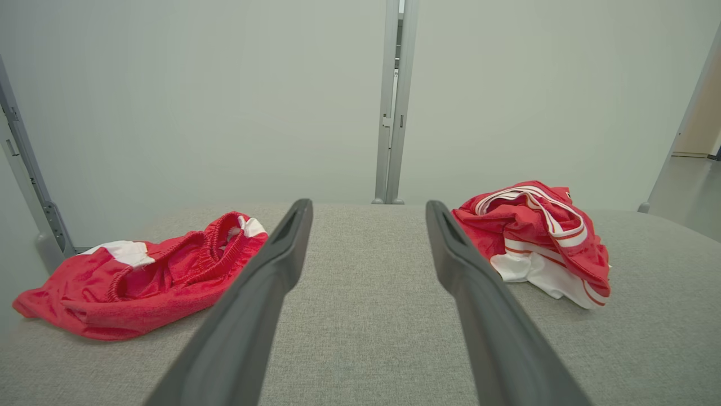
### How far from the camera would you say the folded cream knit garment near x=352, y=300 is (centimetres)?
Folded cream knit garment not found

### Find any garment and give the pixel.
x=535, y=225

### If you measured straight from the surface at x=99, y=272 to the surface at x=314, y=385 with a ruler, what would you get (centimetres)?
Around 26.2 centimeters

